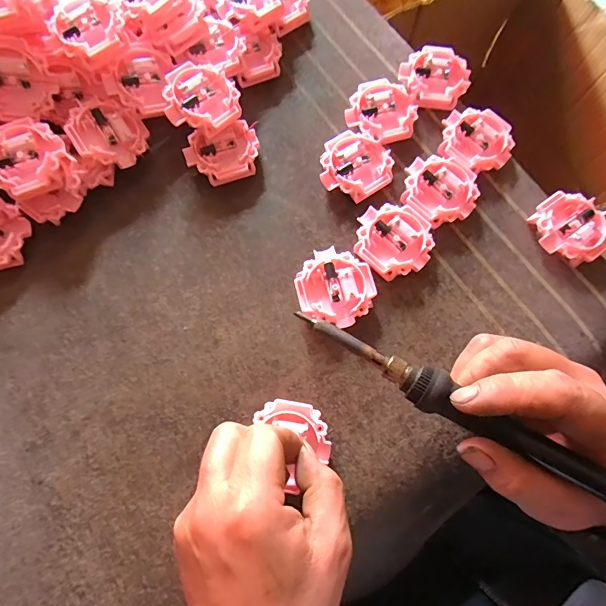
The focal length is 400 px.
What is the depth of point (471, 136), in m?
0.305
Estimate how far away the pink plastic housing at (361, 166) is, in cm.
30.7
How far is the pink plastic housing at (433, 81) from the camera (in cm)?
32.8
